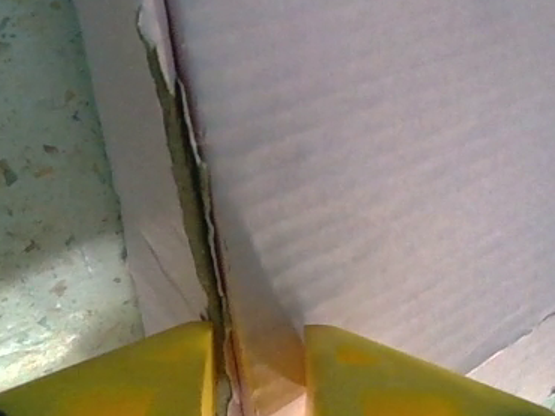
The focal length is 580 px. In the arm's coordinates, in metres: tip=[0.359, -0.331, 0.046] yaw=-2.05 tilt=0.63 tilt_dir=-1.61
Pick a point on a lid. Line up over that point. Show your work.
Lid: pixel (430, 84)
Going straight down, the gripper lands at: (257, 355)
Gap right in the picture: about 0.035 m
Gap up in the picture: about 0.042 m
Picture right, in the arm's axes = (cos(yaw), sin(yaw)) = (cos(-2.05), sin(-2.05)) = (-0.461, -0.887)
Picture up, in the arm's axes = (-sin(yaw), cos(yaw)) = (0.887, -0.461)
Move = gap right * picture right + gap up * picture up = 0.035 * (-0.461, -0.887) + 0.042 * (0.887, -0.461) = (0.021, -0.050) m
New position = tip + move = (0.359, -0.331) + (0.021, -0.050) = (0.380, -0.381) m
Length of the move = sqrt(0.021^2 + (-0.050)^2) = 0.054 m
Lined up to begin with (within 0.02 m)? 0.054 >= 0.02, so no
